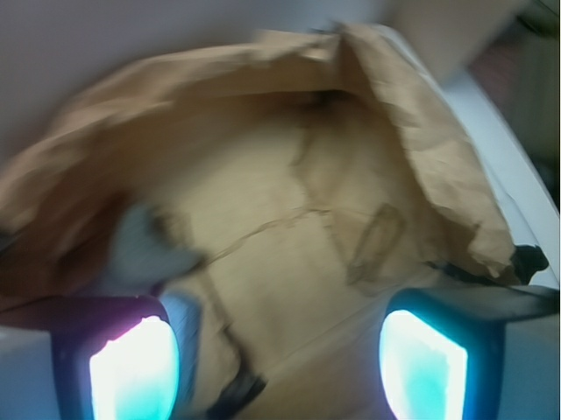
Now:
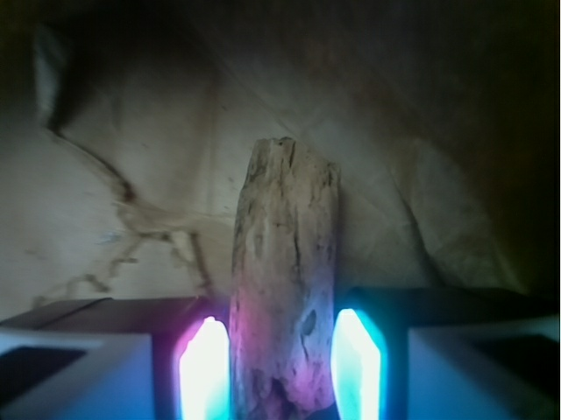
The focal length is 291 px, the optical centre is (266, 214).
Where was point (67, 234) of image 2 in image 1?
[264, 194]
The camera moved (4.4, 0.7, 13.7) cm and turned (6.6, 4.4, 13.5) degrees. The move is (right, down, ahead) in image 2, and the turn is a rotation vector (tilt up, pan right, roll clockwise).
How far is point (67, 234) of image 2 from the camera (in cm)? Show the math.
Match in image 1: (264, 194)
Lens distortion: too large to triangulate
Estimated depth ≈ 9.0 cm
